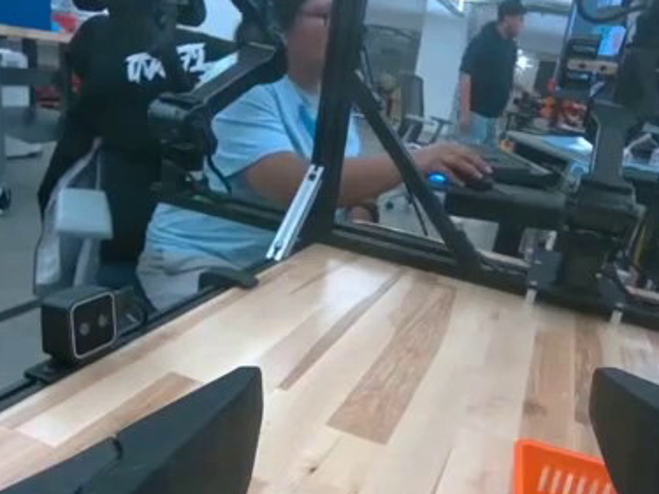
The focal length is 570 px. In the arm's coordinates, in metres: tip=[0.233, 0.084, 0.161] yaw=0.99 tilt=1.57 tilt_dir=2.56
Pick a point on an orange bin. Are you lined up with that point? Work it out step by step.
Orange bin: at (561, 482)
Going straight down, the gripper lands: below the image
Error right in the image: about 0.125 m
Error up in the image: about 0.166 m
Image right, in the arm's axes = (cos(yaw), sin(yaw)) = (cos(0.99), sin(0.99)) = (0.549, 0.836)
Image up, in the arm's axes = (-sin(yaw), cos(yaw)) = (-0.836, 0.549)
Move = error right * image right + error up * image up = 0.125 * (0.549, 0.836) + 0.166 * (-0.836, 0.549) = (-0.070, 0.196) m
Goal = tip + move = (0.233, 0.084) + (-0.070, 0.196) = (0.163, 0.280) m
Length of the move = sqrt((-0.070)^2 + 0.196^2) = 0.208 m
Lined up (within 0.02 m)? 0.208 >= 0.02, so no
